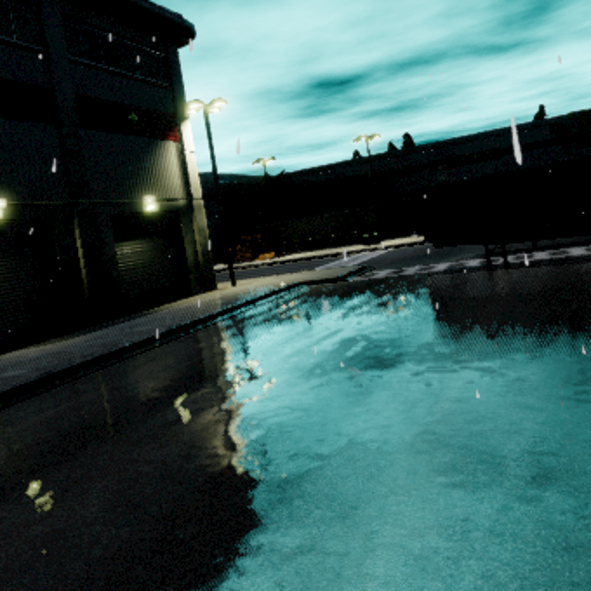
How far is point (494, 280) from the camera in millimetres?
18611

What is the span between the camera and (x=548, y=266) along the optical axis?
781 inches

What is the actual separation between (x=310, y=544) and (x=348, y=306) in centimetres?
1331

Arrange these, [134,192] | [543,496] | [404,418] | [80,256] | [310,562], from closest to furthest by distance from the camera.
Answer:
[310,562] < [543,496] < [404,418] < [80,256] < [134,192]

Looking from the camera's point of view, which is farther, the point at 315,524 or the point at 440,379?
the point at 440,379

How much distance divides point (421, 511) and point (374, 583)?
104 centimetres

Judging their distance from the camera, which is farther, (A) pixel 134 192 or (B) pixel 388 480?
(A) pixel 134 192

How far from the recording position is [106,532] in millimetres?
5870

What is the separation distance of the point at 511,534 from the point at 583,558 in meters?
0.56

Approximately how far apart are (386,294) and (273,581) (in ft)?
50.6

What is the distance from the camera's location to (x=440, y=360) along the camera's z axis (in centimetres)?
1009

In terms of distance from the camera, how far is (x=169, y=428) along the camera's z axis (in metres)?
8.82

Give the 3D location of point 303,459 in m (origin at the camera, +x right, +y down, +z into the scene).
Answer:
(0.09, 1.91, 6.83)

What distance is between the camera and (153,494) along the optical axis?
6.57 metres

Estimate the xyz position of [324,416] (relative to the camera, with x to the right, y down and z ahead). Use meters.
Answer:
(0.41, 1.70, 8.21)

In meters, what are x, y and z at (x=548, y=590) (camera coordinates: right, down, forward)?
(1.73, 1.99, 4.02)

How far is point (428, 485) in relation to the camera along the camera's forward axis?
18.7 ft

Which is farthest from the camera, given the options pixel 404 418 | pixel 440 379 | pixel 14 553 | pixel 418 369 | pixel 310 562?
pixel 418 369

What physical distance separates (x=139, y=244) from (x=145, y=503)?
2031cm

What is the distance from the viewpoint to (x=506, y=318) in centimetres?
1257

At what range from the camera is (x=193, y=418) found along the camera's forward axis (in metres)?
9.14

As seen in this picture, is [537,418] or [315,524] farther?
[537,418]

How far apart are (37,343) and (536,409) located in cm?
1773
